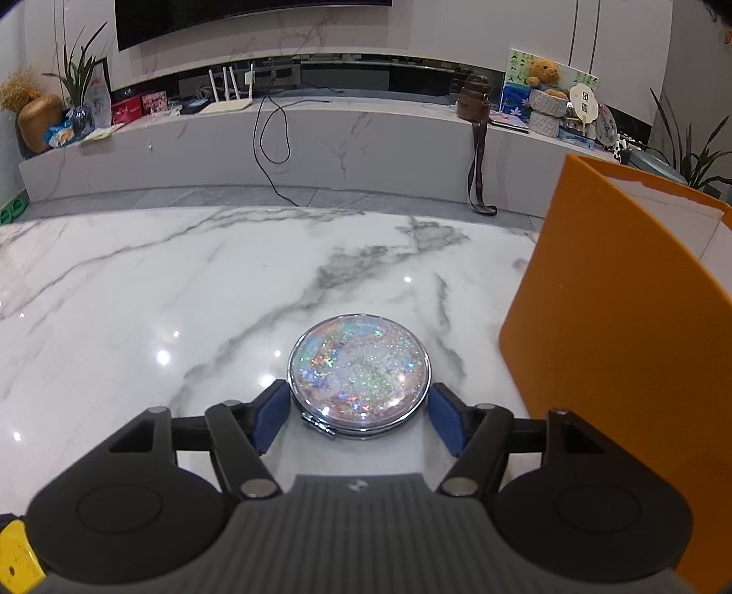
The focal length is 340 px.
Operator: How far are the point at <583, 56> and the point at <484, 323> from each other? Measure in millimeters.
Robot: 1415 millimeters
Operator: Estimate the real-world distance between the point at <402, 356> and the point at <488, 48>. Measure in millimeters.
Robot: 1343 millimeters
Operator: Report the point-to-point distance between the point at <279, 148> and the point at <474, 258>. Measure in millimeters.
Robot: 1068 millimeters
